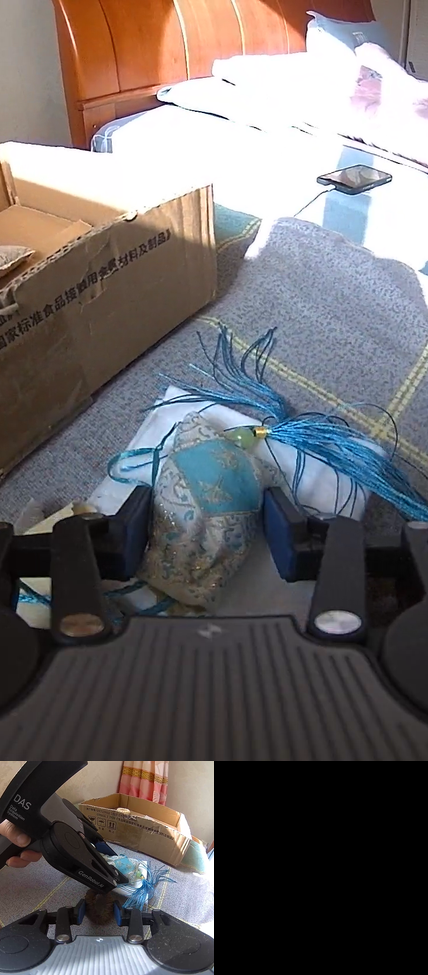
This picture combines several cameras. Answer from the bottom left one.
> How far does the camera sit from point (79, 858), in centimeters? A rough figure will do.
~9 centimeters.
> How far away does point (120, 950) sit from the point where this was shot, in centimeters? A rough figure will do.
~5 centimeters.
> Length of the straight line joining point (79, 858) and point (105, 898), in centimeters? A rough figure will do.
~7 centimeters.
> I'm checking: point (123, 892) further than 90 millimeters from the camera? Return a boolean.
True
